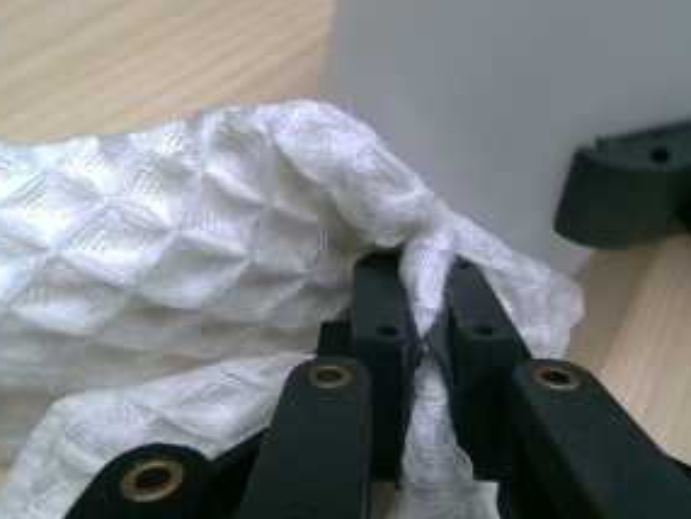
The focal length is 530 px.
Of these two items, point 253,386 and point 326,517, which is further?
point 253,386

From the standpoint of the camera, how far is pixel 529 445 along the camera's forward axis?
0.206ft

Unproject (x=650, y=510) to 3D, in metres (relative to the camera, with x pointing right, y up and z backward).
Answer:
(0.028, -0.023, -0.047)

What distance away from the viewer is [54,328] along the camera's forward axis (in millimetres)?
87

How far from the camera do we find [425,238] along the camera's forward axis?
93 millimetres

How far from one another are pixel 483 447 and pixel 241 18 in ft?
0.593

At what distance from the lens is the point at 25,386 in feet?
0.296

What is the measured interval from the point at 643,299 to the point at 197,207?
5.69 inches

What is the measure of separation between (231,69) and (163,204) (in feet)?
0.354

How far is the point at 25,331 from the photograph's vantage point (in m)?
0.087

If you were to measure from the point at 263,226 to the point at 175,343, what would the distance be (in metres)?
0.027

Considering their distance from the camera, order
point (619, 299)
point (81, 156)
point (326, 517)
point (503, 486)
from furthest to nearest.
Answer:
point (619, 299)
point (81, 156)
point (503, 486)
point (326, 517)

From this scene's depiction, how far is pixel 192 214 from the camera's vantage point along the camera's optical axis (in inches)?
3.62

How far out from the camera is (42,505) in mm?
86

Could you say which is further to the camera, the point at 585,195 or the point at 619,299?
the point at 619,299

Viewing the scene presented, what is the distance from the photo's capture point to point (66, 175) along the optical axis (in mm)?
93

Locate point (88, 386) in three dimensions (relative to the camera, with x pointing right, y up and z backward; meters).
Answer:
(-0.046, -0.023, -0.095)

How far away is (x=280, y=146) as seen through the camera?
89 millimetres

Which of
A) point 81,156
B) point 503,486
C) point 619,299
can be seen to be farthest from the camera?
point 619,299

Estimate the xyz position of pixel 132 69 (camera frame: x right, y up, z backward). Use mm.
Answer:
(-69, 61, -173)

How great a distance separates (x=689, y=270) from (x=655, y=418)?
0.064 metres

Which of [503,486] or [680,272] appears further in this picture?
[680,272]
